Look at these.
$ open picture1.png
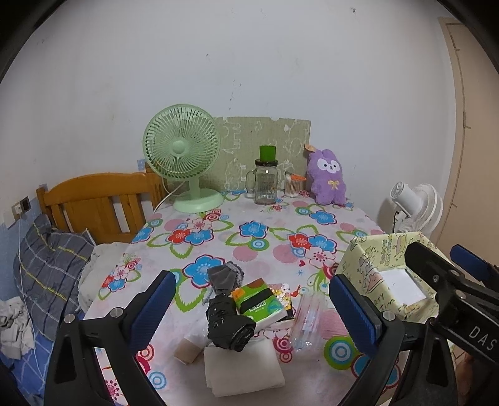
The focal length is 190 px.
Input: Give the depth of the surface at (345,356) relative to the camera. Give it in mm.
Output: The surface at (345,356) sits about 191 millimetres away.
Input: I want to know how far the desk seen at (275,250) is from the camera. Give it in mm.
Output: I'd say 413 millimetres.
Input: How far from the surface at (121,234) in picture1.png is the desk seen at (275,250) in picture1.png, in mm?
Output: Approximately 759 millimetres.
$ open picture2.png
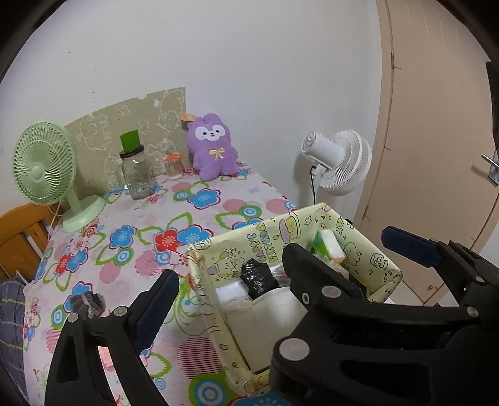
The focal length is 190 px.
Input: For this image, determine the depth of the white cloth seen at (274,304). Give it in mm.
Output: 186 millimetres, roughly.
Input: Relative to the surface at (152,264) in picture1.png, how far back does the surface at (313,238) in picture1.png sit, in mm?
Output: Roughly 89 millimetres farther from the camera.
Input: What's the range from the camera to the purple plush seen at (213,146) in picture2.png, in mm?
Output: Approximately 510 millimetres.
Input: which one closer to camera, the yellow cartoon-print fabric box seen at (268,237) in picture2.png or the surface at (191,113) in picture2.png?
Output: That's the yellow cartoon-print fabric box seen at (268,237) in picture2.png.
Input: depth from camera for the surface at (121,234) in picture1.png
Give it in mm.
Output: The surface at (121,234) in picture1.png sits about 765 millimetres away.
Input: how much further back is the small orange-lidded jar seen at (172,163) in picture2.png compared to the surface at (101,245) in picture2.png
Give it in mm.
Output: The small orange-lidded jar seen at (172,163) in picture2.png sits 190 millimetres further back.
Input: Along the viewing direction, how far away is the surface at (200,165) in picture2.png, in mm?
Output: 519 millimetres.
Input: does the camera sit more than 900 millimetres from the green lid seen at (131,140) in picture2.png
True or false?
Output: False.
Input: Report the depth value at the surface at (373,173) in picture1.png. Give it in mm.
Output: The camera is 736 millimetres from the surface at (373,173) in picture1.png.
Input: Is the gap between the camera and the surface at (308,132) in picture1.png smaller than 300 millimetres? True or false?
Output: False.
